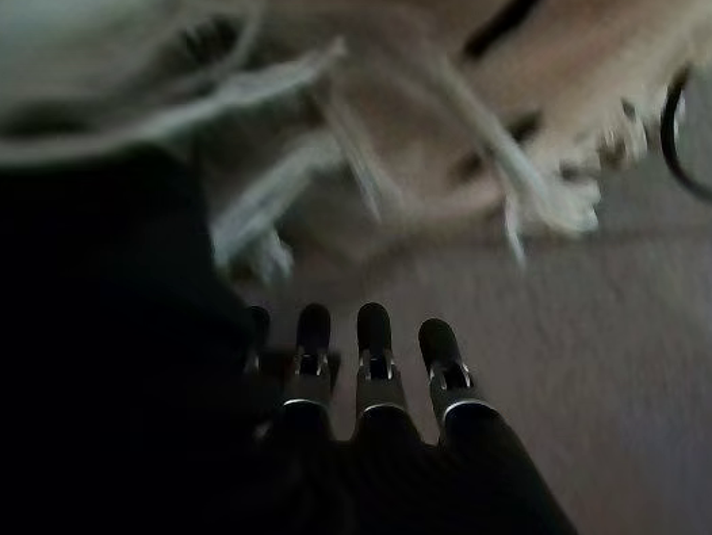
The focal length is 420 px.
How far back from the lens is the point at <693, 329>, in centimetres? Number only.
32.7
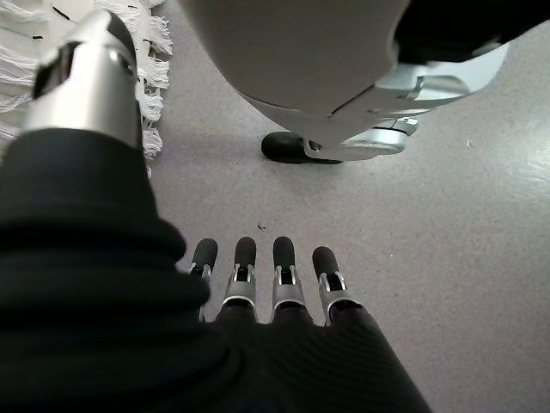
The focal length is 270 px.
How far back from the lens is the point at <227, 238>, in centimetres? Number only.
67.2
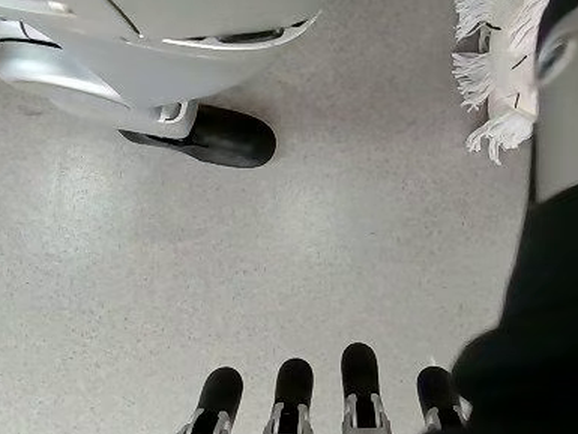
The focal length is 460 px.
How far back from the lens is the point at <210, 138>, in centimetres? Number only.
58.1
